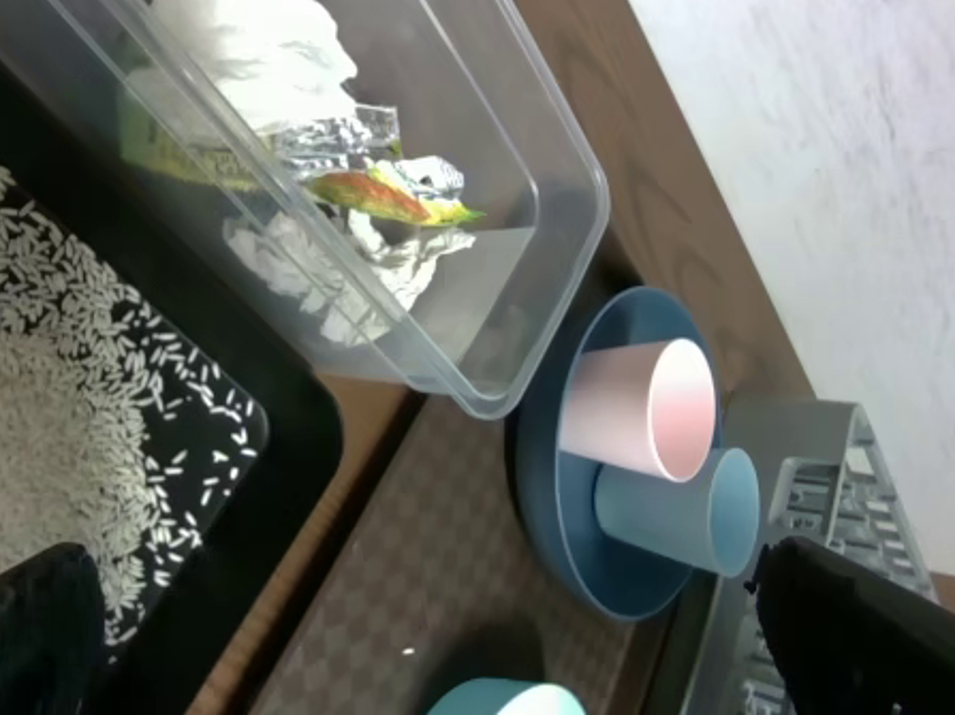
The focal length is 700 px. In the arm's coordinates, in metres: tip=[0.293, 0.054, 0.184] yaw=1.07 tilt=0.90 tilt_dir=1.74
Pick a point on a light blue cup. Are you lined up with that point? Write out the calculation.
Light blue cup: at (691, 521)
Where the gripper would land if lowered vertically: (19, 449)
Gap right in the picture ≈ 0.325 m
Gap up in the picture ≈ -0.057 m
Picture right, in the arm's axes = (cos(yaw), sin(yaw)) = (cos(1.07), sin(1.07)) = (0.480, 0.877)
Picture up, in the arm's axes = (-sin(yaw), cos(yaw)) = (-0.877, 0.480)
Move = gap right · picture right + gap up · picture up = 0.325 · (0.480, 0.877) + (-0.057) · (-0.877, 0.480) = (0.206, 0.258) m
Goal = tip + move = (0.293, 0.054) + (0.206, 0.258) = (0.499, 0.312) m
Distance to move = √(0.206² + 0.258²) = 0.330 m
Lined up (within 0.02 m)? 0.330 ≥ 0.02, so no
